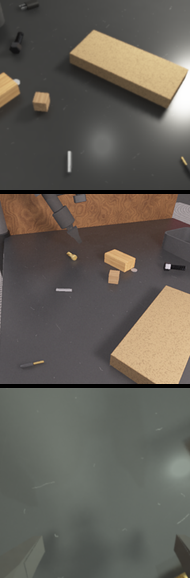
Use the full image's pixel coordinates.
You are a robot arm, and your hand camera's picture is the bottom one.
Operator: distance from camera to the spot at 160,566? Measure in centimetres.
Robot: 15.1 cm.
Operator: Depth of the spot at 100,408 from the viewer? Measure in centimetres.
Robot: Roughly 18.3 cm.
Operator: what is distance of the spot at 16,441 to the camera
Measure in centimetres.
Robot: Somewhere near 17.1 cm.
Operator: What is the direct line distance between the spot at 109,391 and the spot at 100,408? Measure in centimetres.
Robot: About 2.3 cm.
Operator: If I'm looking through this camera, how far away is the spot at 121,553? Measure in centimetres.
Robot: Approximately 15.2 cm.
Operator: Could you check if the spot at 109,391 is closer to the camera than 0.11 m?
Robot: no
